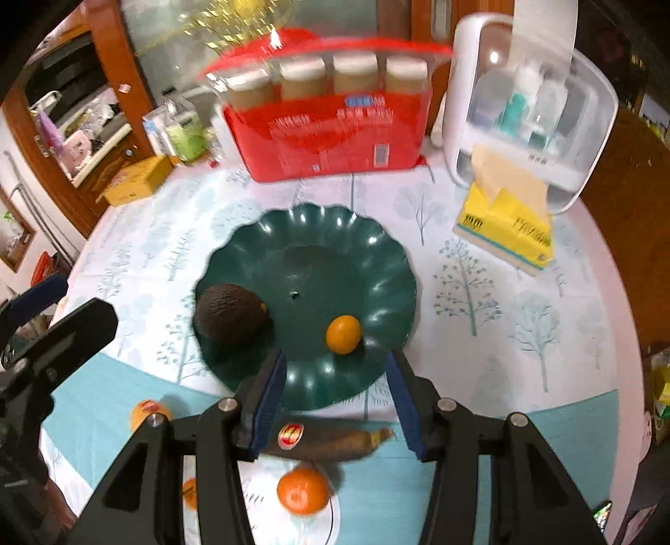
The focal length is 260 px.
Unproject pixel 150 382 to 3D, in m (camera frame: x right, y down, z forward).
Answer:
(-0.225, 0.114, 0.234)

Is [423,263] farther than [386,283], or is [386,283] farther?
[423,263]

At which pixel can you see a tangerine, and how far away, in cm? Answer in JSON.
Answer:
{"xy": [302, 491], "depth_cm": 15.2}

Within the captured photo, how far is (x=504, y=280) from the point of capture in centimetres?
26.7

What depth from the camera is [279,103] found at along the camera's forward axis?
24.7 cm

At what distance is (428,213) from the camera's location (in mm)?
326

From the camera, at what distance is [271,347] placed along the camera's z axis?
245 mm

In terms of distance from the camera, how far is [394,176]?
370 mm

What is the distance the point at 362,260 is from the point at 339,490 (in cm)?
23.8

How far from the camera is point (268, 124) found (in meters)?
0.272

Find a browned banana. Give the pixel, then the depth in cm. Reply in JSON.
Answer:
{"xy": [335, 442], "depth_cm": 17.1}

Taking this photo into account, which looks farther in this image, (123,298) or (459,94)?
(123,298)

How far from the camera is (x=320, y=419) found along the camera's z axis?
213 millimetres

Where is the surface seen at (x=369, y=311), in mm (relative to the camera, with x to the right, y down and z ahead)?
(33, 23, 254)

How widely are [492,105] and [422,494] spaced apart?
532mm

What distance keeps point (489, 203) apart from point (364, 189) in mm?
181

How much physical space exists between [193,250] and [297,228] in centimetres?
16.1

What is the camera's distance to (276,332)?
0.252 meters
